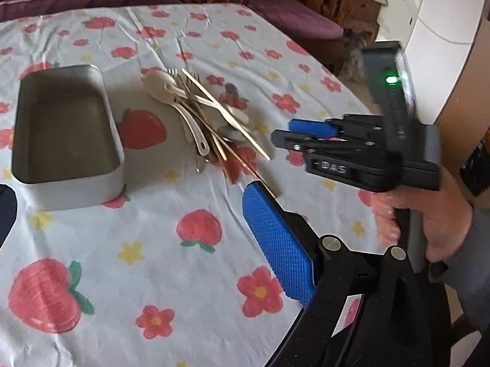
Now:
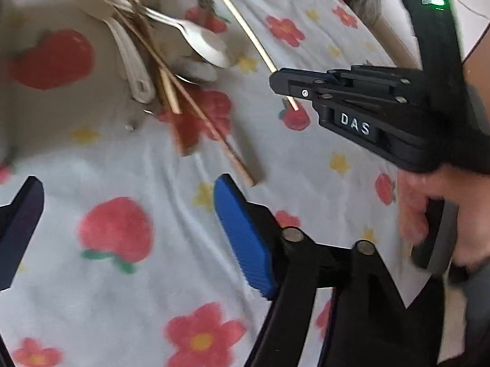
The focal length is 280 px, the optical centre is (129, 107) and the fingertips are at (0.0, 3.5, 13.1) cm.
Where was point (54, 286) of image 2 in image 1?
[165, 265]
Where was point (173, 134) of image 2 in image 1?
[224, 172]
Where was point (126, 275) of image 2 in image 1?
[209, 253]
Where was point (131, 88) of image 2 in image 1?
[197, 146]
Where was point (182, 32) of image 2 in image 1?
[220, 110]
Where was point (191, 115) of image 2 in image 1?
[232, 161]
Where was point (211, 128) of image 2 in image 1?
[246, 167]
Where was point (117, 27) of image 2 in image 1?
[181, 108]
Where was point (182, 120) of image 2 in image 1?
[228, 164]
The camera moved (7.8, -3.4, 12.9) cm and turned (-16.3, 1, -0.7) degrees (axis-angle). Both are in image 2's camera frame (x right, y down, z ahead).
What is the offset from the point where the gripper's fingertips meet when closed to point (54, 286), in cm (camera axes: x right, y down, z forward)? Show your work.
In image 1: (165, 265)
Lens distortion: noticeable, but triangulation still works here
With the camera's turn undone = (165, 265) rotated by (16.3, -1, 0.7) degrees = (155, 172)
Disparity in y = 172 - 286 = -114 px
Pixels from centre = 172 - 107 = 65 px
Depth = (focal length * move down - pixels from centre * move ahead) / disparity = (280 * (-3.4) - 65 * 12.9) / (-114) = (-952 - 838.5) / (-114) = -1790.5 / (-114) = 15.7 cm
Right of the camera ≈ -5.1 cm
Down from the camera ≈ 12.2 cm
Offset = (right, down, depth) - fingertips = (-5.1, 12.2, 15.7) - (0.0, 3.5, 13.1) = (-5.1, 8.7, 2.6) cm
Would closing now pinch that exact spot? no
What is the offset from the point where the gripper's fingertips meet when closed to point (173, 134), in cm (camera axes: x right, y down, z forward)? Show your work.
In image 1: (224, 172)
Lens distortion: too large to triangulate
Depth ≈ 21.6 cm
Right of the camera = (x - centre x) * depth / focal length = (173 - 129) * 21.6 / 280 = 3.4 cm
Down from the camera = (y - centre y) * depth / focal length = (134 - 107) * 21.6 / 280 = 2.1 cm
Offset = (right, down, depth) - fingertips = (3.4, 2.1, 21.6) - (0.0, 3.5, 13.1) = (3.4, -1.4, 8.5) cm
Would closing now pinch that exact spot? no
